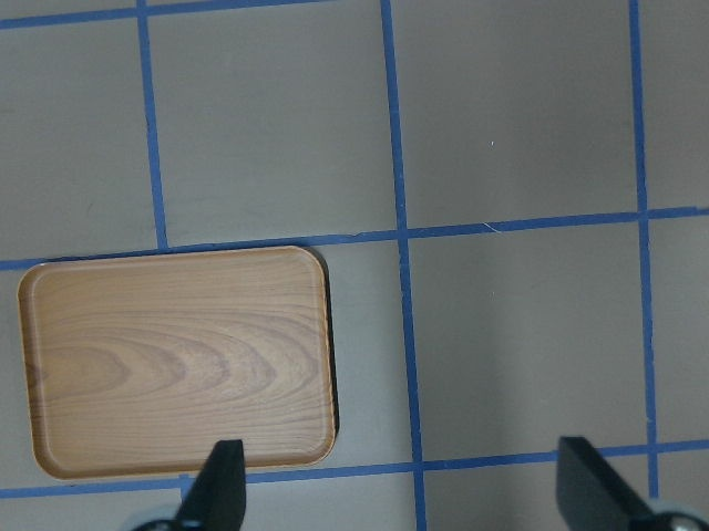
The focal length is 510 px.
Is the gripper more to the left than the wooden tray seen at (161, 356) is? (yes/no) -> no
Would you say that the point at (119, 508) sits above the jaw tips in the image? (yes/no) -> no
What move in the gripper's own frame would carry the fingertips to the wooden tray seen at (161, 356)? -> left: 8.5 inches, down: 3.0 inches, forward: 14.1 inches
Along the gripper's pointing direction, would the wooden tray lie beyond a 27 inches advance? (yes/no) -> no
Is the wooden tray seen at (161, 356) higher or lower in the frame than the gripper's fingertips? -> higher
